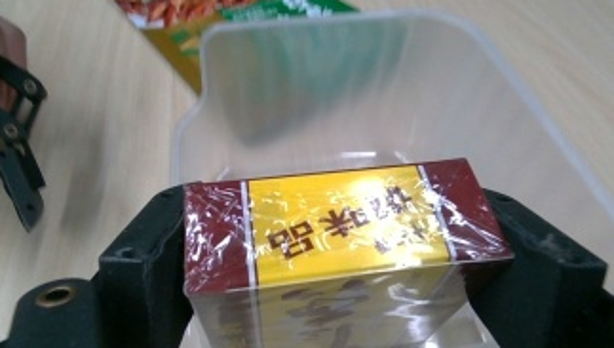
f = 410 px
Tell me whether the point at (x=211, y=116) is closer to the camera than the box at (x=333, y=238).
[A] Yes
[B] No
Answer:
[B]
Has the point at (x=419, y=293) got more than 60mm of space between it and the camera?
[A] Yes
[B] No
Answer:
[A]
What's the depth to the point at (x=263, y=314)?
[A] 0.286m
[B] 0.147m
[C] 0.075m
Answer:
[C]
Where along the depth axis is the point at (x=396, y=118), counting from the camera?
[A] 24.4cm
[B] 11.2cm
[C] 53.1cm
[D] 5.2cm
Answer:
[A]
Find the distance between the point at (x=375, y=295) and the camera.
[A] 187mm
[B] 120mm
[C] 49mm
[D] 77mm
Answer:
[D]
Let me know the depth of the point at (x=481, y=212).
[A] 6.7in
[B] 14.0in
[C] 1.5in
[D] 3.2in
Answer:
[D]
